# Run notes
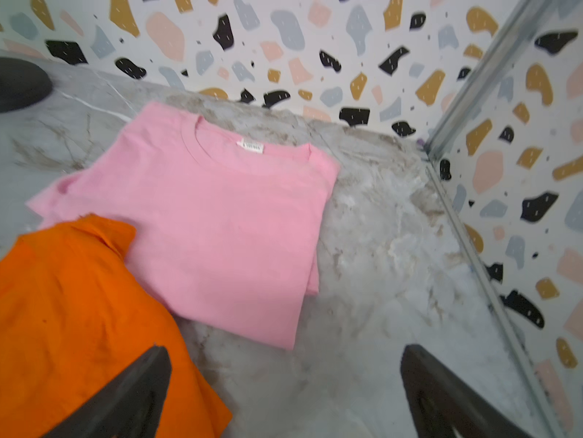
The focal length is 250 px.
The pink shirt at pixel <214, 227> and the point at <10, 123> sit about 28.0 cm from each other.
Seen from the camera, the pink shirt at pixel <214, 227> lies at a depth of 25.1 cm.
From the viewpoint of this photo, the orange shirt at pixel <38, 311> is 16.5 cm away.
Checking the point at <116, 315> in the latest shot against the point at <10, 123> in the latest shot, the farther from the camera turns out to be the point at <10, 123> in the latest shot.
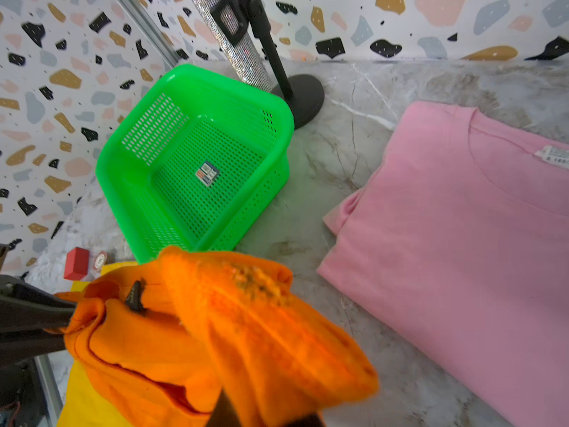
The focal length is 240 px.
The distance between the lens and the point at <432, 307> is 24.8 cm.
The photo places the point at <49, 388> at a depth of 38.7 cm.
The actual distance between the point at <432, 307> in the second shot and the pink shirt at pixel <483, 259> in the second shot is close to 6.5 cm.
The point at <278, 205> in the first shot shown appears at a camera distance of 28.3 cm.
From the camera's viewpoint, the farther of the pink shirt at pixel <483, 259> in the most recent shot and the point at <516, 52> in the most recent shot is the point at <516, 52> in the most recent shot.
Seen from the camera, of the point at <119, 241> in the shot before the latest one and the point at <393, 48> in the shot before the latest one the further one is the point at <393, 48> in the shot before the latest one.
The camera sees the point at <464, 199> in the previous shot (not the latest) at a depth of 42.0 cm.
